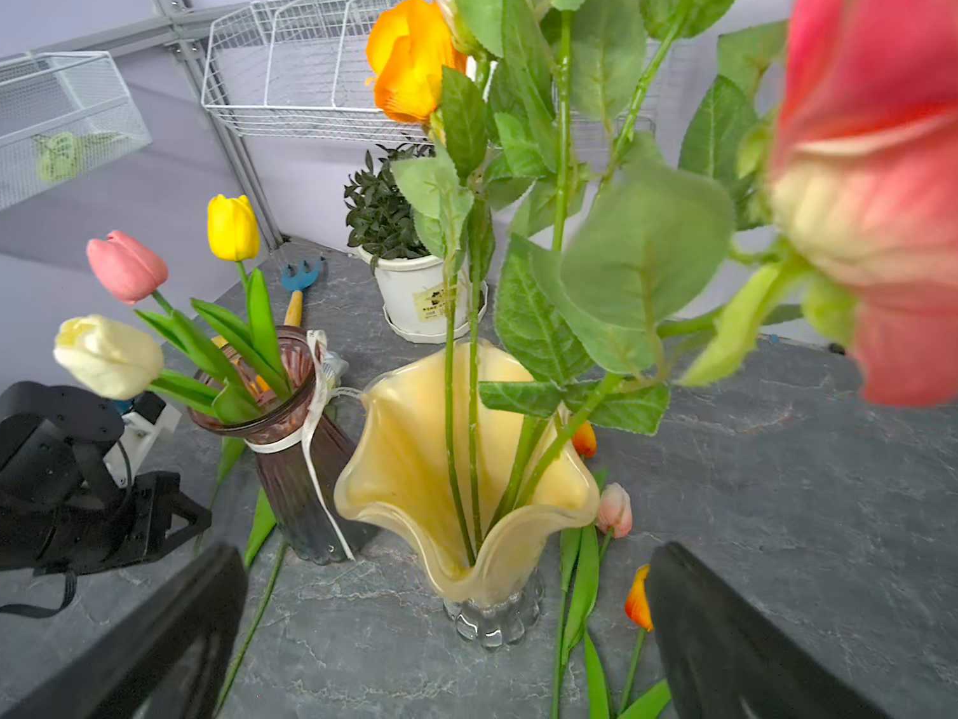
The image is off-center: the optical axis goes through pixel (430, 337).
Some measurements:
**Question:** How far is the yellow vase from the fingertips along the camera's axes (x right, y down, z forward)? Express x, y, z in inches as the signed offset from the fingertips to it.
**Answer:** (-1.2, 1.6, 6.6)

